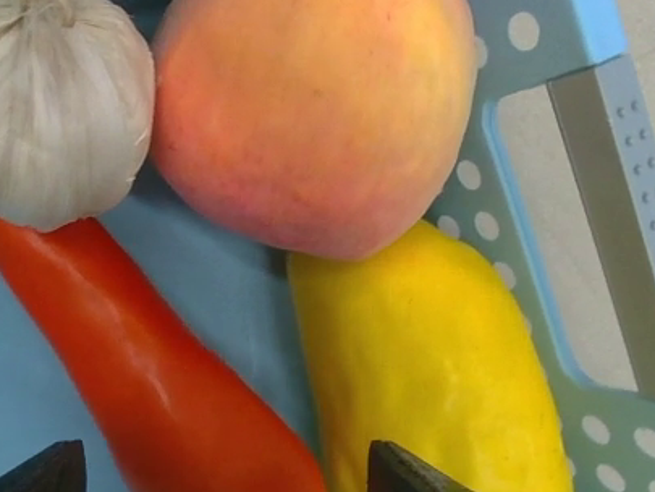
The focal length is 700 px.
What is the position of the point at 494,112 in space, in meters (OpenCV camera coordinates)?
(0.040, -0.033, 0.183)

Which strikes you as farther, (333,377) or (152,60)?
(333,377)

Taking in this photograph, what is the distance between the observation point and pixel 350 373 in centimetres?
17.4

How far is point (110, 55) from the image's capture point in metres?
0.117

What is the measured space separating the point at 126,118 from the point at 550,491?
0.133 metres

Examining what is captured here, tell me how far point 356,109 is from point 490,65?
0.187 ft

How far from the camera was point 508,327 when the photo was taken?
178 millimetres

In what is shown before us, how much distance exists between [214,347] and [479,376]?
0.073 metres

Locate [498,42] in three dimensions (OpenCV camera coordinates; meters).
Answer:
(0.038, -0.046, 0.168)

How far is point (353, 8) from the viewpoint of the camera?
0.421 feet

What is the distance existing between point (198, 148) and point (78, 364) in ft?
0.196

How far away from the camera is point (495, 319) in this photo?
0.176 m

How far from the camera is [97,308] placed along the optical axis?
0.152 meters

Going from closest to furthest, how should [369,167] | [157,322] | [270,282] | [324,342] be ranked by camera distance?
[369,167] → [157,322] → [324,342] → [270,282]

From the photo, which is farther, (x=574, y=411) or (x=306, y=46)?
(x=574, y=411)

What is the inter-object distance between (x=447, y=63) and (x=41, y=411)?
130 millimetres

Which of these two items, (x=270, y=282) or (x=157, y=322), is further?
(x=270, y=282)

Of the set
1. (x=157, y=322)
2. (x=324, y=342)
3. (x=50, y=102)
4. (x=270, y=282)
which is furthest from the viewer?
(x=270, y=282)

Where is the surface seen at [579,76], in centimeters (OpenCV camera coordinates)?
(5.2, -3.5, 15.7)

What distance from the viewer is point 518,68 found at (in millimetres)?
168

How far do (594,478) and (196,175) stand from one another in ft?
0.455

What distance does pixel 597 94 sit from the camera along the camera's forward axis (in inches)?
6.10

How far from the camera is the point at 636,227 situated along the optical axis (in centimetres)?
15.9
